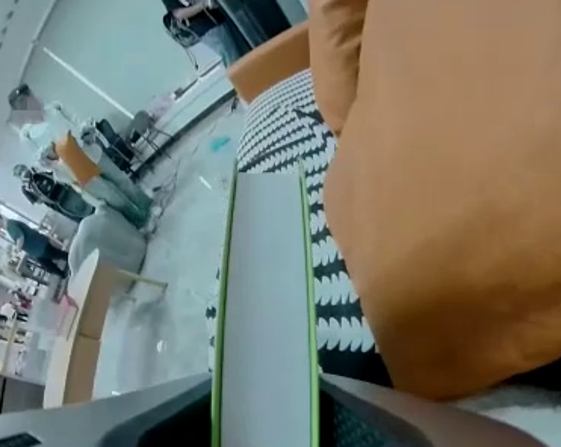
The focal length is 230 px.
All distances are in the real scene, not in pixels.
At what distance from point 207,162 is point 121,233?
0.922 meters

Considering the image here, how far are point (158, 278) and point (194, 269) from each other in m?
0.374

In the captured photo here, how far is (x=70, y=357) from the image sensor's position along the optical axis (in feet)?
2.126

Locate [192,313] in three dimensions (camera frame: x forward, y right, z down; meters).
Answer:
(1.067, -0.456, 0.456)

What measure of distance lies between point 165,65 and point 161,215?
6.512ft

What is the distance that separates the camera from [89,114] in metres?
2.677

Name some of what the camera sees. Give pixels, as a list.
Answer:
- book [266,336]

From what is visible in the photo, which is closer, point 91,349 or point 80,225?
point 91,349

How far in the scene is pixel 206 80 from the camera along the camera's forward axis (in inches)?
99.07

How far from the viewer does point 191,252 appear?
53.24 inches

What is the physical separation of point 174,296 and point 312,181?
112.5cm

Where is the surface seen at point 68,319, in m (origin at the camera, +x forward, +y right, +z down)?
(0.745, -0.974, 0.399)

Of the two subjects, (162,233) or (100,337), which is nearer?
(100,337)

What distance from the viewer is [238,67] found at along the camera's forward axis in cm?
94.0

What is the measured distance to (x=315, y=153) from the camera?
0.527 metres

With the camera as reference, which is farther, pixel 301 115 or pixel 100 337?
pixel 100 337

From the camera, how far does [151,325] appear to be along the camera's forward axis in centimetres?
117.8

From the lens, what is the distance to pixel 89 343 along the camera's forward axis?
74.8 centimetres
